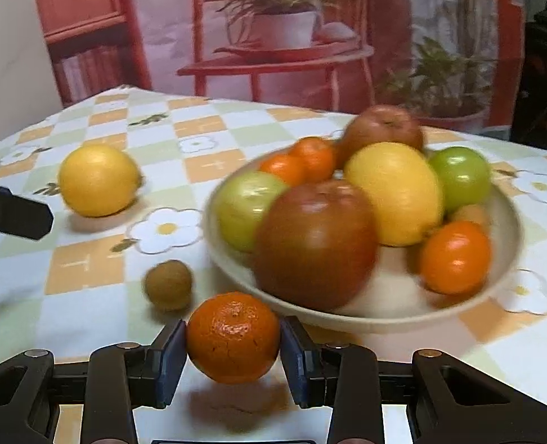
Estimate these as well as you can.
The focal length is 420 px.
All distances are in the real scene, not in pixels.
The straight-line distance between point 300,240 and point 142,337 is 10cm.
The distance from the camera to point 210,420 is 16cm.
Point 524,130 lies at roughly 115cm from the camera.
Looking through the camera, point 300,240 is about 18cm away.
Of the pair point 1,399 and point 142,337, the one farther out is point 142,337.
